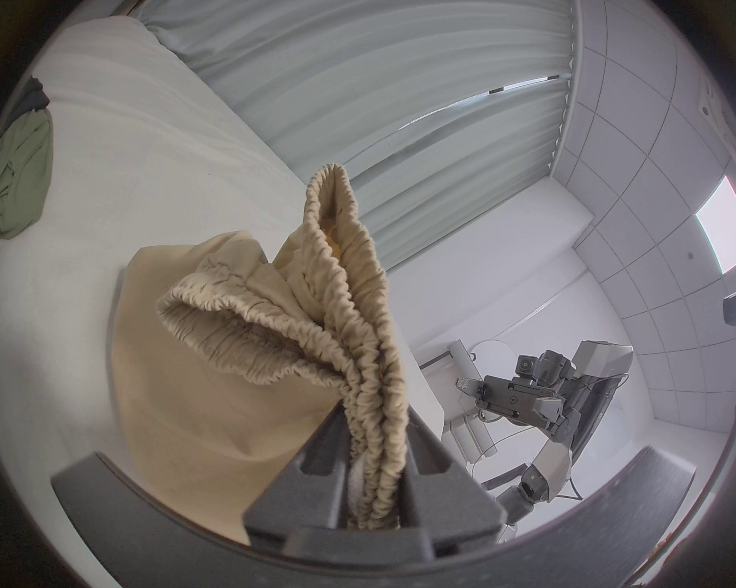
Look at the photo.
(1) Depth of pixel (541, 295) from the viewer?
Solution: Looks like 214.7 cm.
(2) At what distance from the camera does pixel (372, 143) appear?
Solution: Estimated at 102.2 cm.
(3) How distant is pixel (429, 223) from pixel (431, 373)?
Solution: Roughly 179.0 cm.
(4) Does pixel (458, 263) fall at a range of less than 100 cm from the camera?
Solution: no
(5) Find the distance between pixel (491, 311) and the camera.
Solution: Somewhere near 231.1 cm.
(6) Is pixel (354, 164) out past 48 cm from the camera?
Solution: yes
